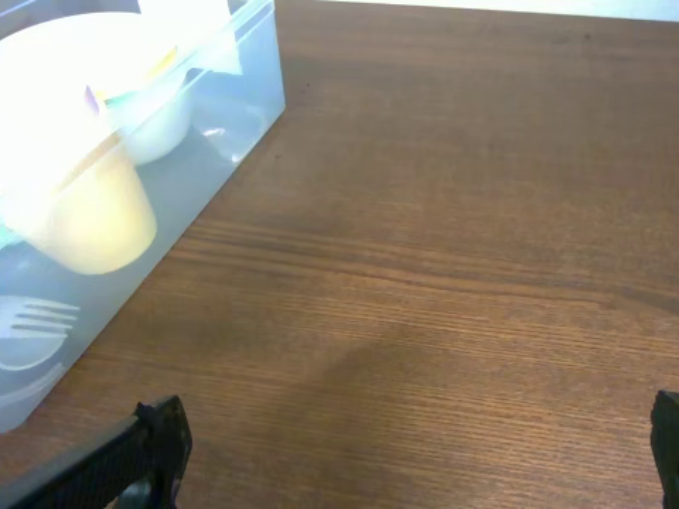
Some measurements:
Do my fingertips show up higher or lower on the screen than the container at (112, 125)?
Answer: The fingertips are lower in the photo.
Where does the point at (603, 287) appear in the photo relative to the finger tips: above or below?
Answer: The point at (603, 287) appears above the finger tips in the photo.
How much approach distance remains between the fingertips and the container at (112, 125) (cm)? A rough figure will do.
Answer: Approx. 15 cm.
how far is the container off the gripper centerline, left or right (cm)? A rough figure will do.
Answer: Close to 14 cm to the left.
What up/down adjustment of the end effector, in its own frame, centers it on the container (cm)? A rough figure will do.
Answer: Roughly 4 cm up.
